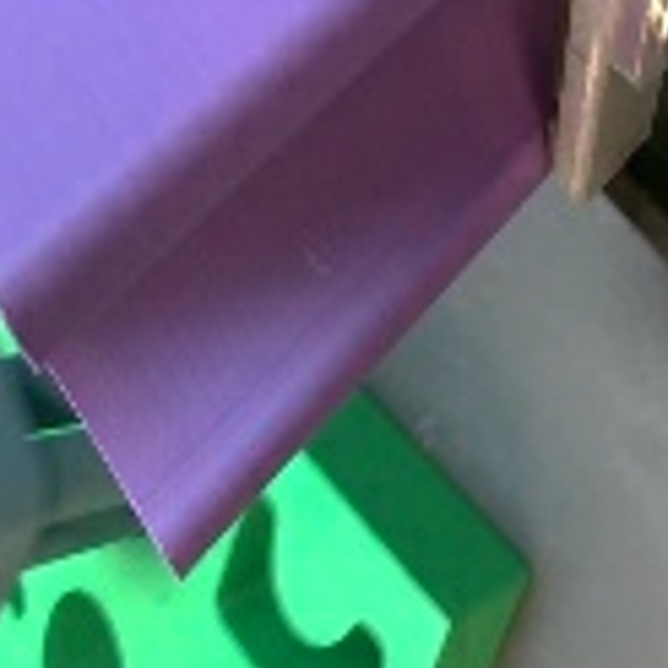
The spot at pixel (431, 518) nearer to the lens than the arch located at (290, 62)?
No.
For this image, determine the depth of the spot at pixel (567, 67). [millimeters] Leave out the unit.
132
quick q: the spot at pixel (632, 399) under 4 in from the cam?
No.
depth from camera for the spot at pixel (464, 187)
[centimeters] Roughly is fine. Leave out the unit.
14
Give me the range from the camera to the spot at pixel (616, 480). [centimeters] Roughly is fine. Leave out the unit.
25
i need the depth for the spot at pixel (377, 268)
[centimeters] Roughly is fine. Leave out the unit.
13
